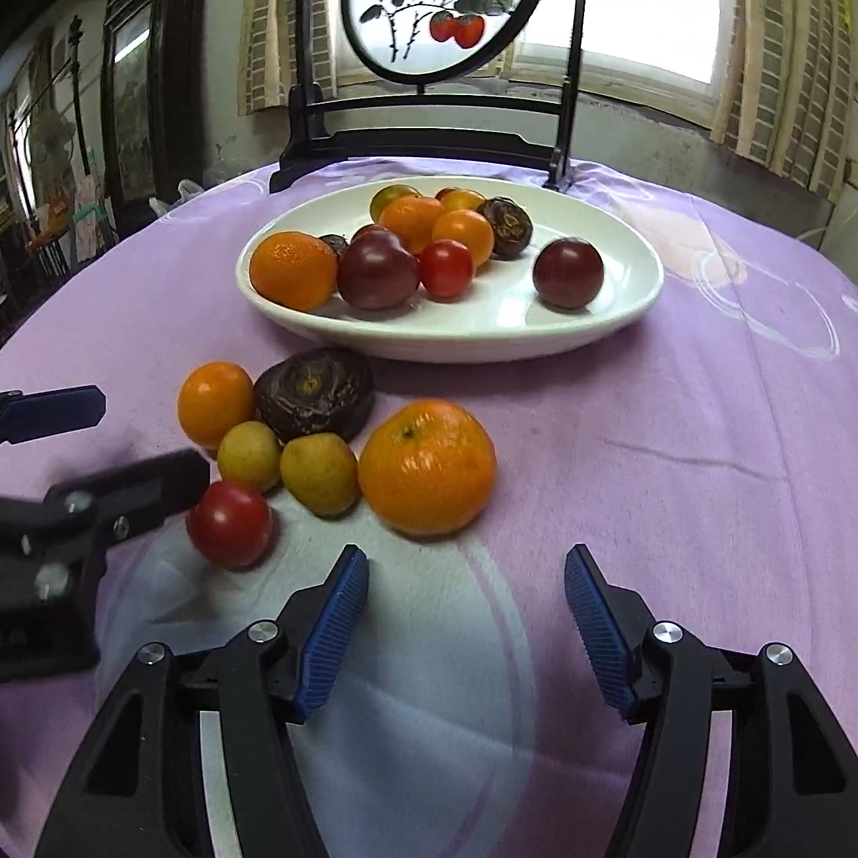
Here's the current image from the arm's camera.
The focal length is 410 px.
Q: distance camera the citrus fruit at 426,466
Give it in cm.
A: 11.2 centimetres
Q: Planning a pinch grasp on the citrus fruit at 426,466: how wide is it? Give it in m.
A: 0.041 metres
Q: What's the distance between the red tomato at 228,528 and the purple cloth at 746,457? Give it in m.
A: 0.208 metres
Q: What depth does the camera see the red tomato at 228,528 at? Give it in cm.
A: 10.6 centimetres
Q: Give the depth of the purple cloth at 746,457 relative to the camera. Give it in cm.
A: 15.7 centimetres
